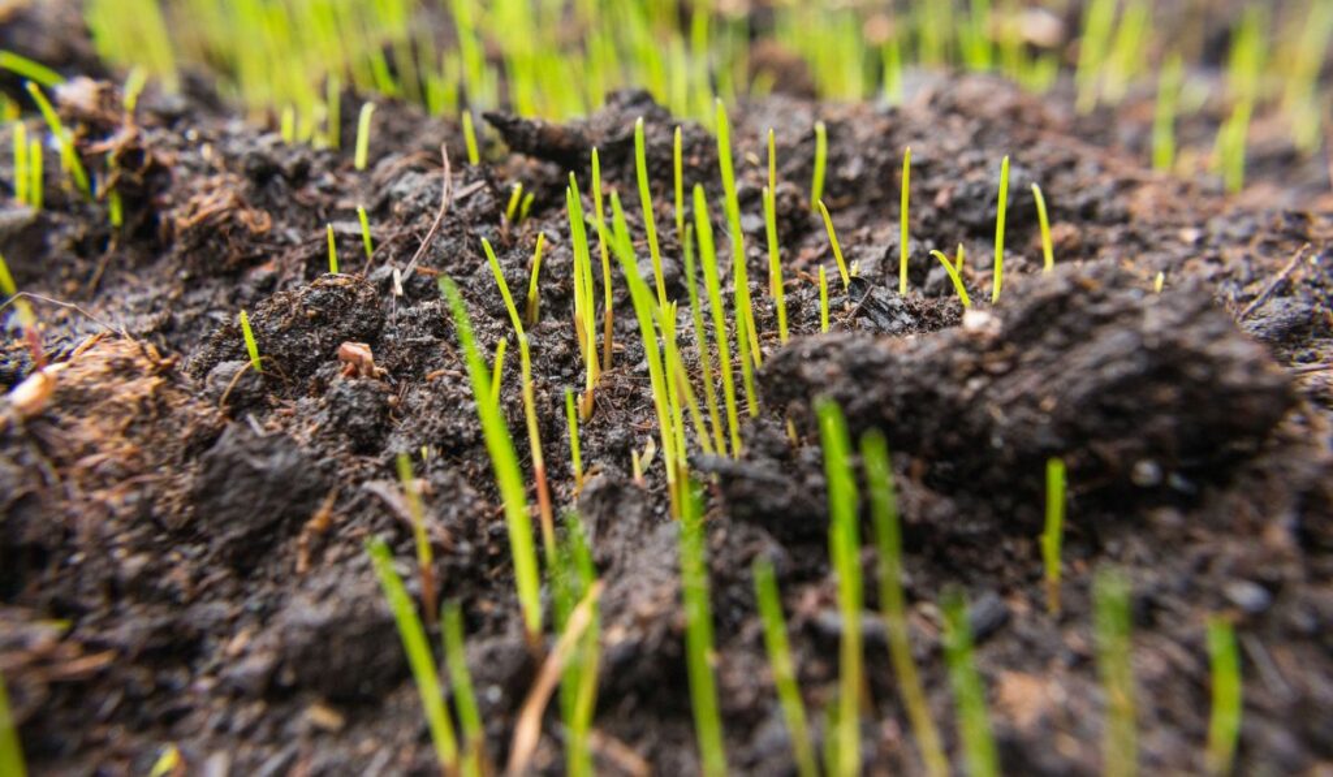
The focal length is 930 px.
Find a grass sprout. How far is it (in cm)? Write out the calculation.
Pixel: (501, 467)
Endpoints: (448, 279), (536, 642)
Size in pixels = √((536 − 448)² + (642 − 279)²) = 374 px
Actual size ≈ 3.4 cm
Depth = focal length × actual size ÷ size in pixels = 930 × 3.4 ÷ 374 = 8.5 cm
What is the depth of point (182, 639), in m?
0.093
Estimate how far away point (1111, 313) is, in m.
0.090
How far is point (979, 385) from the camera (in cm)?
9.4
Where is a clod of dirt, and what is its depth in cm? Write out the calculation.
Pixel: (1053, 387)
Endpoints: (766, 391), (1289, 383)
Size in pixels = √((1289 − 766)² + (391 − 383)²) = 523 px
Actual size ≈ 5.1 cm
Depth = focal length × actual size ÷ size in pixels = 930 × 5.1 ÷ 523 = 9.1 cm
